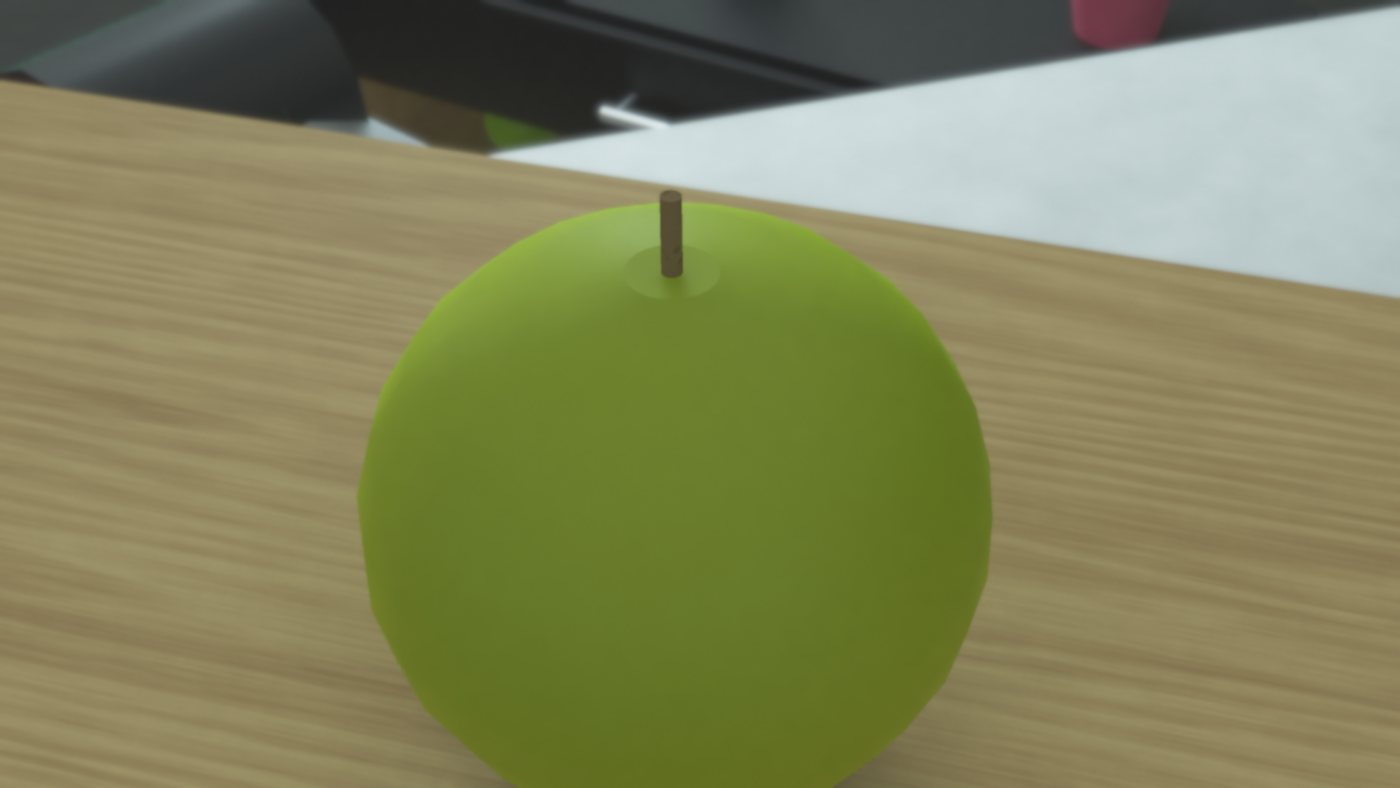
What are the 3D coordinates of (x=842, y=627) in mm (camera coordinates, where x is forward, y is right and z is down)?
(271, 16, 25)

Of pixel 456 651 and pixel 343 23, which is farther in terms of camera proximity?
pixel 343 23

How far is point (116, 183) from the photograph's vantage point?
0.43 meters

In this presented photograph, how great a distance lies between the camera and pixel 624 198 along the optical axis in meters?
0.42

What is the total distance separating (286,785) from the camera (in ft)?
1.03

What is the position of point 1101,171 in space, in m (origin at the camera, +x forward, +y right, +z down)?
(1.289, 0.208, -0.115)

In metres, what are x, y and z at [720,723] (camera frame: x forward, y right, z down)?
(0.271, 0.002, 0.036)

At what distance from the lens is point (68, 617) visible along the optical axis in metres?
0.34

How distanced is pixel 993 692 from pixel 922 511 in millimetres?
59

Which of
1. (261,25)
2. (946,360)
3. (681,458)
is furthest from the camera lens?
(261,25)

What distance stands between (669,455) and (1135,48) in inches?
63.23

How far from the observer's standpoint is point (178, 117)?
0.44 m

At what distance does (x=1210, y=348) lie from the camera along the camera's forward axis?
0.39 m

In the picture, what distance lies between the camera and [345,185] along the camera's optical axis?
42.6 centimetres

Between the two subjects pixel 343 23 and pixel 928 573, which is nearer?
pixel 928 573

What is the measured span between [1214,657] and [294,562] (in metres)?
0.13

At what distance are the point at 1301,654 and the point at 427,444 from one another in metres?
0.13

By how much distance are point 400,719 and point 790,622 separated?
0.251 ft

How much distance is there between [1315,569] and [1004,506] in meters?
0.04

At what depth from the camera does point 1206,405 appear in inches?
14.78

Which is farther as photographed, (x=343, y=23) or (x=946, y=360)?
(x=343, y=23)

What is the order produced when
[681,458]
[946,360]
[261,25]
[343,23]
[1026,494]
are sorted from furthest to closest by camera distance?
[343,23] > [261,25] > [1026,494] > [946,360] > [681,458]

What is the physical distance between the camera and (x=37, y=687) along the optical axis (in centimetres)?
32.9
